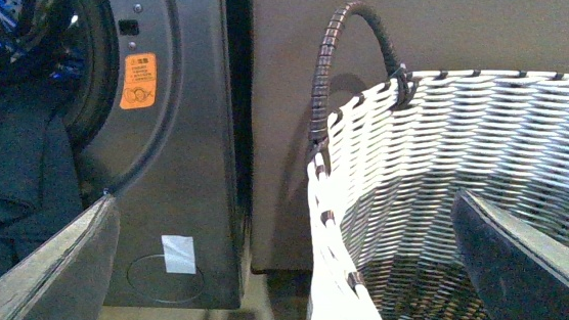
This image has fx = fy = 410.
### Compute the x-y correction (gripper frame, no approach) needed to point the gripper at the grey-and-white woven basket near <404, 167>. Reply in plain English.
In gripper coordinates, pointing the fingers straight at the grey-and-white woven basket near <404, 167> calls for a shift of 6.3 inches to the right and 7.5 inches down.

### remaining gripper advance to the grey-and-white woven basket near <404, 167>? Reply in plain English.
Depth-wise, along the approach, the grey-and-white woven basket near <404, 167> lies in front of the fingers by 10.2 inches.

